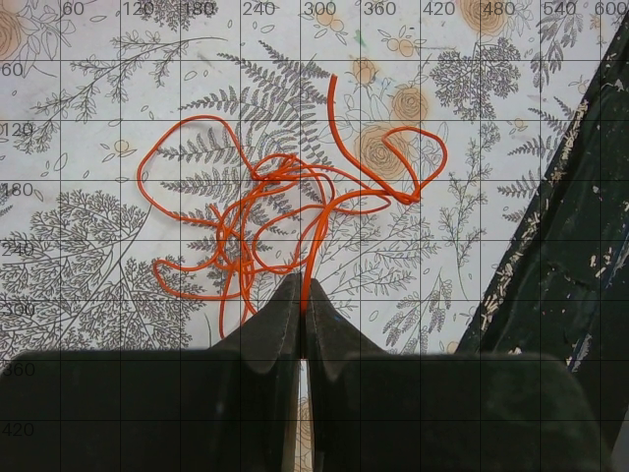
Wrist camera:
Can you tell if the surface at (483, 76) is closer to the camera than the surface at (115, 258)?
no
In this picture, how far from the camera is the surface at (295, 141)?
24.2cm
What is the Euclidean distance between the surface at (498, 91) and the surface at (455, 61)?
4.1cm
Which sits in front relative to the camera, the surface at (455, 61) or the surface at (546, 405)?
the surface at (546, 405)
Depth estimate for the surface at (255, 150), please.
23.5cm
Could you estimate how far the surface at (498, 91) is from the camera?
28.5cm
